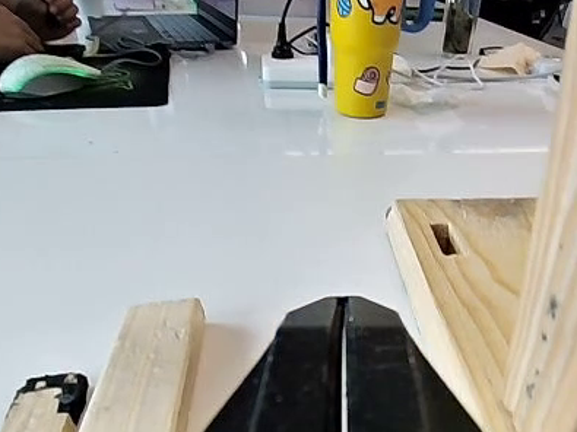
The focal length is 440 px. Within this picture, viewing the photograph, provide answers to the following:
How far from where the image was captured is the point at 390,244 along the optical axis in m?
0.31

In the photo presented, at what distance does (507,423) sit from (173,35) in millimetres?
912

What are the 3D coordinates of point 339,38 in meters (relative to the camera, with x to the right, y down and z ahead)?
(0.061, -0.200, 0.538)

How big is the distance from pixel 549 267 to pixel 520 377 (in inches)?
1.79

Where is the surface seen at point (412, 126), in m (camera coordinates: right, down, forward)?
(0.150, -0.107, 0.539)

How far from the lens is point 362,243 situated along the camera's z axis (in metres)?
0.31

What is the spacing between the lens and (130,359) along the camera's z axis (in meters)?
0.20

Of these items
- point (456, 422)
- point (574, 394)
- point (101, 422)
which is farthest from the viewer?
point (101, 422)

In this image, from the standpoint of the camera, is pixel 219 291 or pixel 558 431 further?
pixel 219 291

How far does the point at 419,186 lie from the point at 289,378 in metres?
0.36

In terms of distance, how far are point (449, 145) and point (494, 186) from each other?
10.1 cm

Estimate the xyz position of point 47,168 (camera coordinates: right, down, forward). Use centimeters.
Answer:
(-21.2, -3.9, 43.1)

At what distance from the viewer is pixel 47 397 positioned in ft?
0.62

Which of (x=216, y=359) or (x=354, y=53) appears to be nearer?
(x=216, y=359)

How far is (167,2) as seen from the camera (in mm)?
1290

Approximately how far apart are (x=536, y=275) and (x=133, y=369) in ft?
0.54

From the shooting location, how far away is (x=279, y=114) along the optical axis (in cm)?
57.3

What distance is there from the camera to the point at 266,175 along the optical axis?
0.42m

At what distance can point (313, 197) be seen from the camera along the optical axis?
0.38 metres

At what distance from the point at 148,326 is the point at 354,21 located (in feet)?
1.40

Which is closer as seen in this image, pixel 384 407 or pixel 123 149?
pixel 384 407

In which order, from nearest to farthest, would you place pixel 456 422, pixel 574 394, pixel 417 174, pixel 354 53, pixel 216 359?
pixel 456 422 < pixel 574 394 < pixel 216 359 < pixel 417 174 < pixel 354 53

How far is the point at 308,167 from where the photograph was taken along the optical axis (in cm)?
43.4
